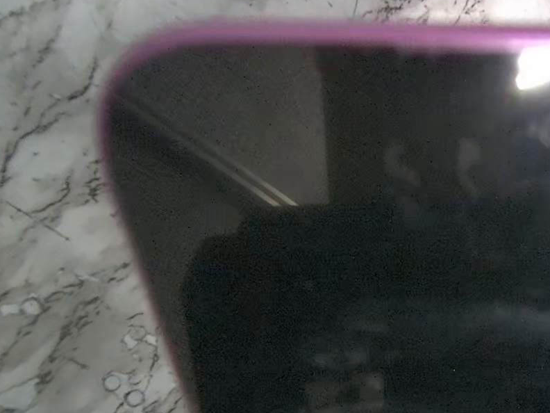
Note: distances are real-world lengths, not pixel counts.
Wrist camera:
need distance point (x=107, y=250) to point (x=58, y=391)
2 inches
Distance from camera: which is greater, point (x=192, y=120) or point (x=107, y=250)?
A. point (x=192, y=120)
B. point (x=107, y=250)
B
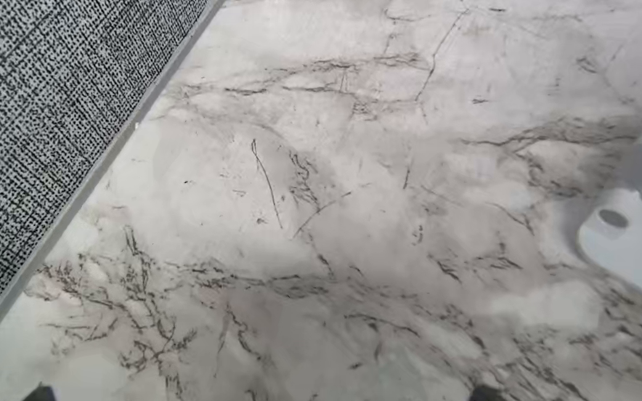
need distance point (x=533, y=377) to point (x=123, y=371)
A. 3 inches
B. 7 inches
B
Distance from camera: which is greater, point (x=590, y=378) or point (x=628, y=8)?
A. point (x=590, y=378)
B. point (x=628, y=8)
B
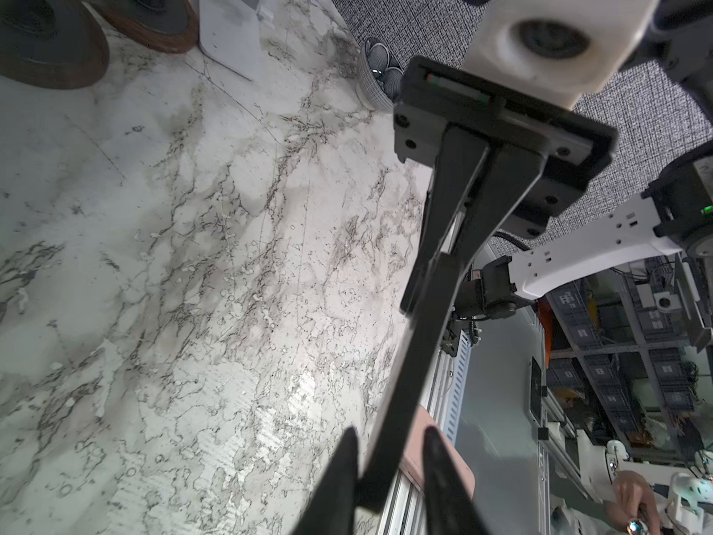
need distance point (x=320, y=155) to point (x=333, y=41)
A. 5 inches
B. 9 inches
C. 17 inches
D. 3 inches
B
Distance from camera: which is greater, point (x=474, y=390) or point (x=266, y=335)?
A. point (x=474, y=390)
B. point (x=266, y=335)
A
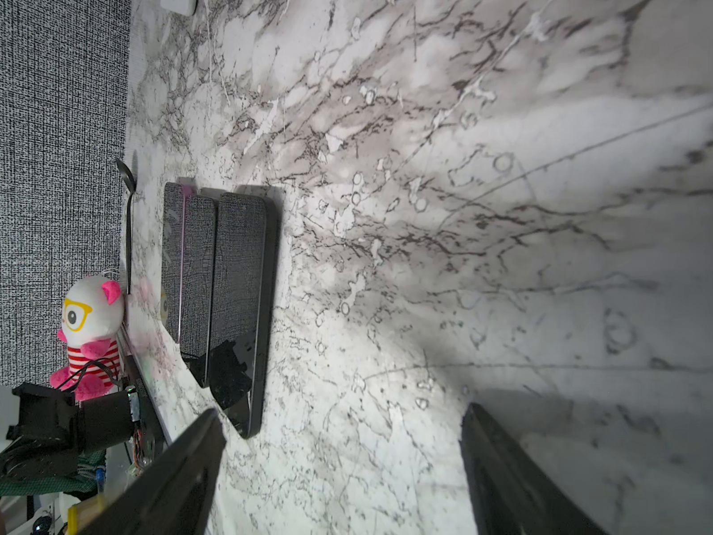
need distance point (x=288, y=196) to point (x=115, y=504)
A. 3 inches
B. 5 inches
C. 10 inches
B
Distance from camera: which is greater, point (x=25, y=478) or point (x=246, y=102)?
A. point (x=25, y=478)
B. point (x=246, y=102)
A
